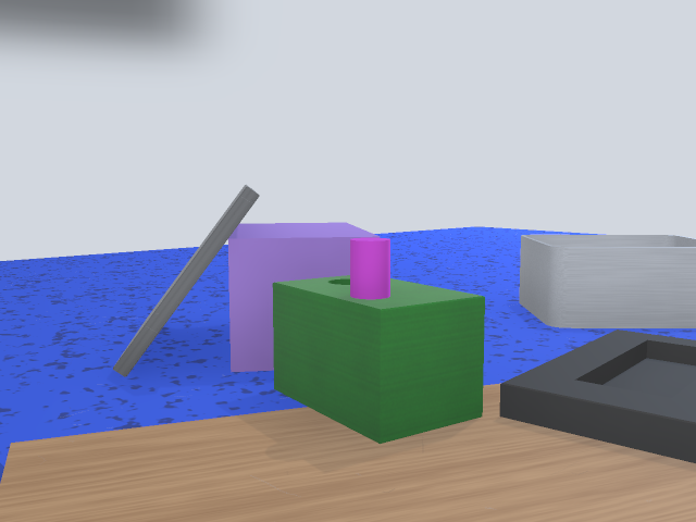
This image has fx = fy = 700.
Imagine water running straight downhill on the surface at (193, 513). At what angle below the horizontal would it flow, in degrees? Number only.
0
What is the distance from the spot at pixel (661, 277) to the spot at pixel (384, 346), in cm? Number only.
25.1
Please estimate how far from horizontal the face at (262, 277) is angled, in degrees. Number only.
90
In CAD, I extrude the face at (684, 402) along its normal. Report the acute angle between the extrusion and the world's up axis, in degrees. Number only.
0
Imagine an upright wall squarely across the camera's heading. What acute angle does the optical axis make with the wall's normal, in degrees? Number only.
7
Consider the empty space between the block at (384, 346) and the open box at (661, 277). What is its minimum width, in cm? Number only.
15.2
